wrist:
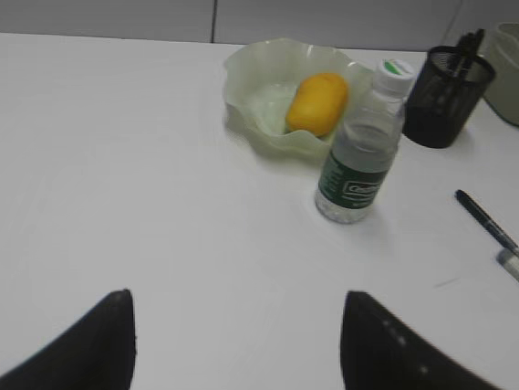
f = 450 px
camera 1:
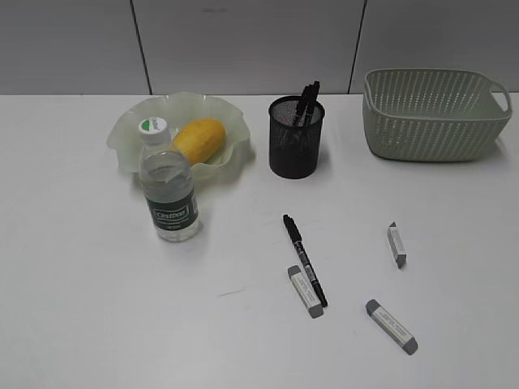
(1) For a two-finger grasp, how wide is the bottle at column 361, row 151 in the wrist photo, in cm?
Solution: 5.8 cm
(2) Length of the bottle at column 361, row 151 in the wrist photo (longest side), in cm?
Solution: 17.0 cm
